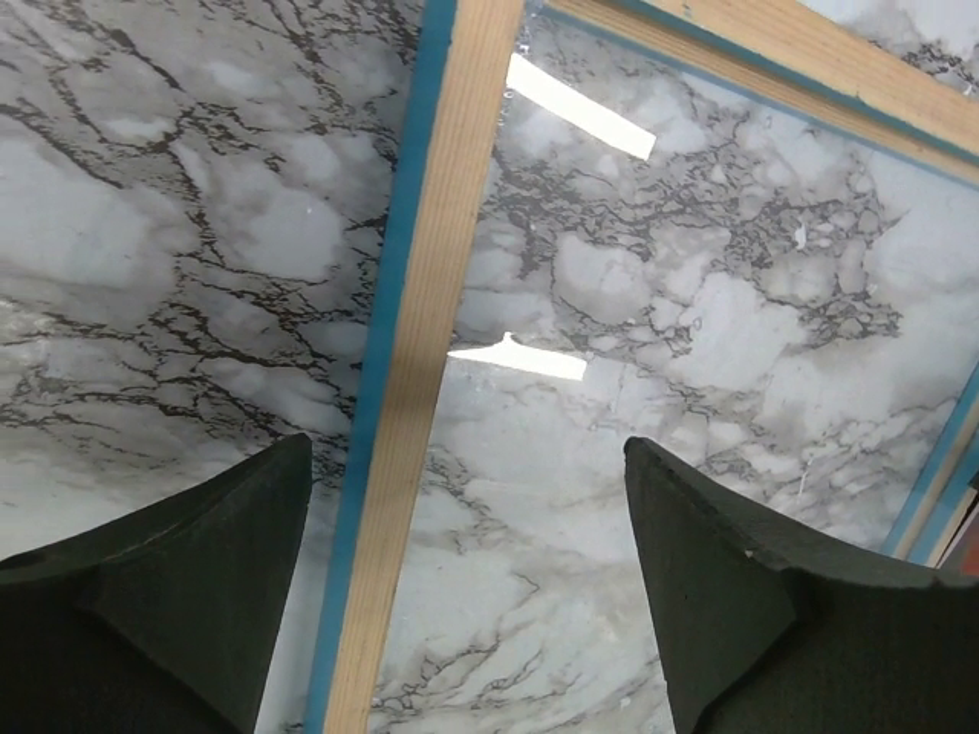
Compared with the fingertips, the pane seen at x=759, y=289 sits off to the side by 10.1 centimeters right.
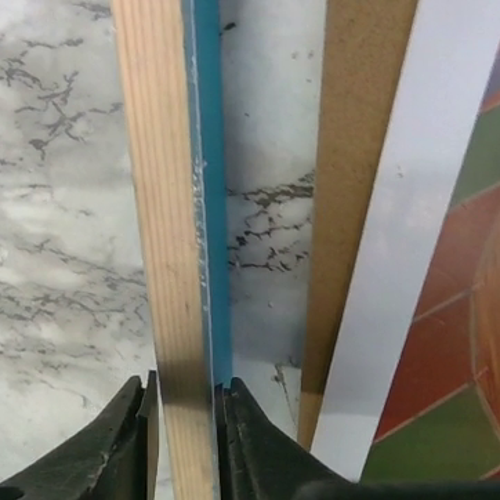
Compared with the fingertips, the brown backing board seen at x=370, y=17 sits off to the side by 3.6 centimeters right.
